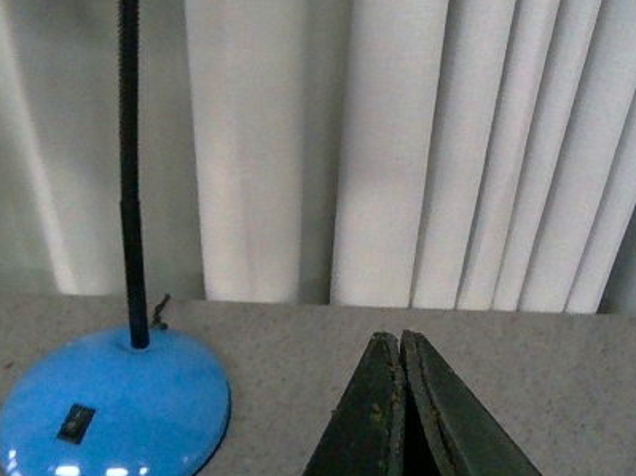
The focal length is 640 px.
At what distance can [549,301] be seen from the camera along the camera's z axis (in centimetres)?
49.7

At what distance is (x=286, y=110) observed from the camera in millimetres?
406

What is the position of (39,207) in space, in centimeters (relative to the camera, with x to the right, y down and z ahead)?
(-20.1, -2.2, 45.9)

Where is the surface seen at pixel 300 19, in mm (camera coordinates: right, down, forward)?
(-10, -131, 374)

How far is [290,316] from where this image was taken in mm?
490

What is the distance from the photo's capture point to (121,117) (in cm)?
32.9

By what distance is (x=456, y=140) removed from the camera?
0.406 m

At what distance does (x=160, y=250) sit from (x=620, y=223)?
345 millimetres

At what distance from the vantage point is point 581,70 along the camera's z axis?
0.377 meters

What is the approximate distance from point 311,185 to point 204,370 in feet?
0.491

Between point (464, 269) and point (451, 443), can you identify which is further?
point (464, 269)

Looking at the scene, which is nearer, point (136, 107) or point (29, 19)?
point (136, 107)

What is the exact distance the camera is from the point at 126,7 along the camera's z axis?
30.2 centimetres

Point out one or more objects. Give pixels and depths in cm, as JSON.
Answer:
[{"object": "blue lamp", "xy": [113, 432], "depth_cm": 36.5}]

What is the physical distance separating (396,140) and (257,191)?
0.102m

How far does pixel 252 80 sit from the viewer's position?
0.385 metres

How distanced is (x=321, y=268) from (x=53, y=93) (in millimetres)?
235

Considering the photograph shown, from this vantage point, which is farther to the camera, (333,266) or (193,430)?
(333,266)
